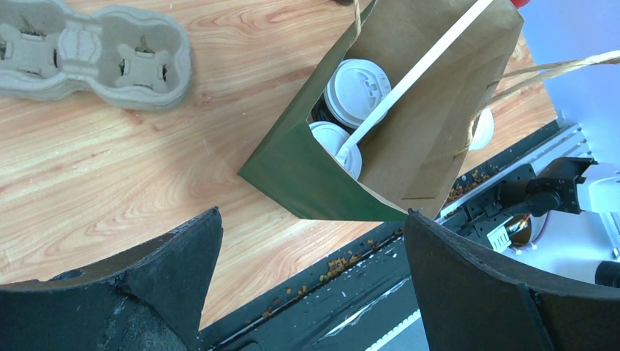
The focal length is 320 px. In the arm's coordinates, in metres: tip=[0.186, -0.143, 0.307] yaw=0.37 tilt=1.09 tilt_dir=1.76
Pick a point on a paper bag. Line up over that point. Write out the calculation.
Paper bag: pixel (414, 145)
Where the gripper would land: (239, 226)
Gap right in the image ≈ 0.138 m
Gap up in the image ≈ 0.075 m
Image right, in the arm's axes = (cos(yaw), sin(yaw)) = (cos(0.37), sin(0.37)) = (0.932, 0.362)
Image up, in the arm's axes = (-sin(yaw), cos(yaw)) = (-0.362, 0.932)
Move = gap right * image right + gap up * image up = 0.138 * (0.932, 0.362) + 0.075 * (-0.362, 0.932) = (0.101, 0.120) m
Target = tip + move = (0.186, -0.143) + (0.101, 0.120) = (0.287, -0.023) m
Length of the move = sqrt(0.101^2 + 0.120^2) = 0.157 m
Lined up already (within 0.02 m)? 0.157 >= 0.02, so no
